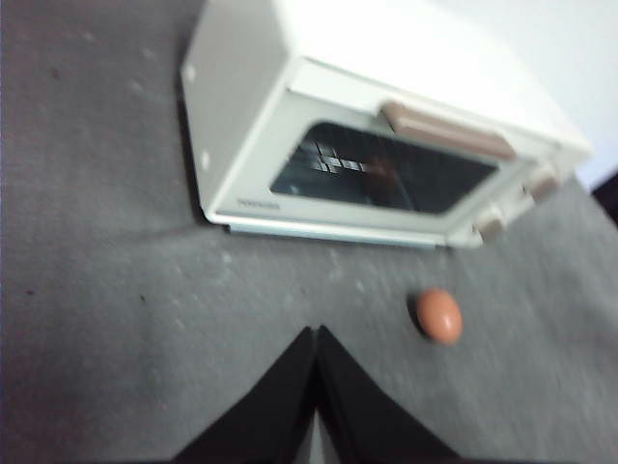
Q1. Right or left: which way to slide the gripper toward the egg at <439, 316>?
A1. right

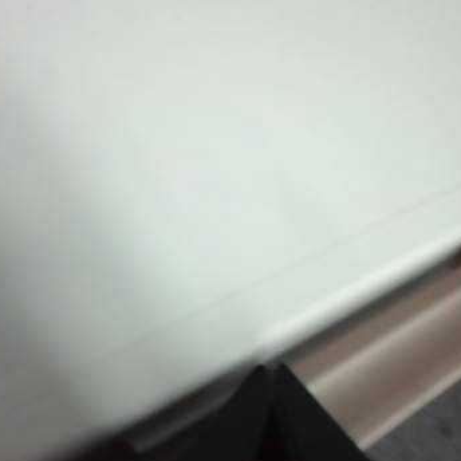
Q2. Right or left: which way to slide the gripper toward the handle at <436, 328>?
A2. right

